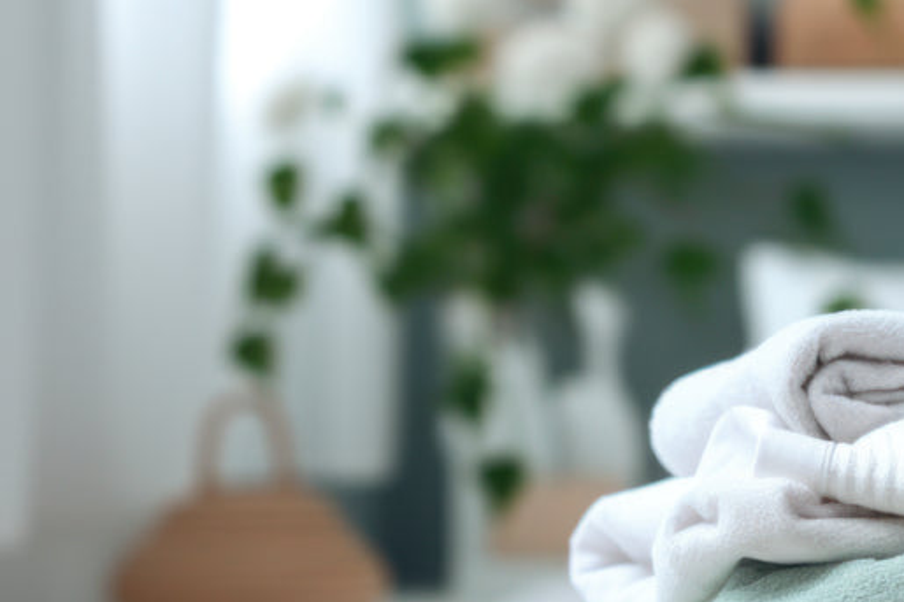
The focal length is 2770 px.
The actual distance between the wicker basket @ (248,560) and the flower arrangement @ (499,160) is close to 2.0 feet.
The actual distance between pixel (901,460) and pixel (134,209) is close to 3.6 feet.
The actual distance between pixel (473,334) and pixel (195,192) is close to 1.7 feet.
From the camera's viewpoint, the farther of the flower arrangement and the wicker basket @ (248,560) is the flower arrangement.
Pixel (195,192) sits 7.2 feet from the camera.
